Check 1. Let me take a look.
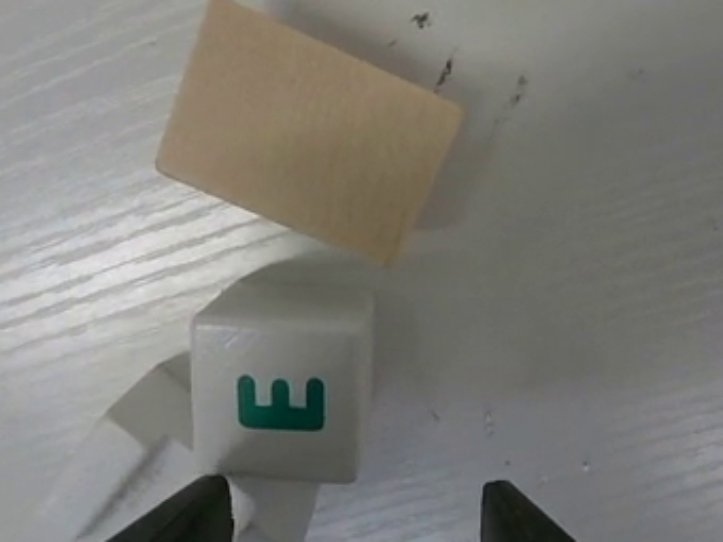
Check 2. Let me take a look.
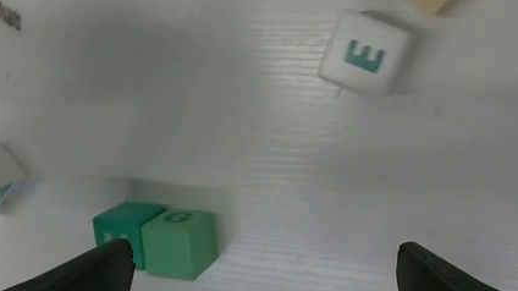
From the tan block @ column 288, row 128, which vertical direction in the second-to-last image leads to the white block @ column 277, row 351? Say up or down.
down
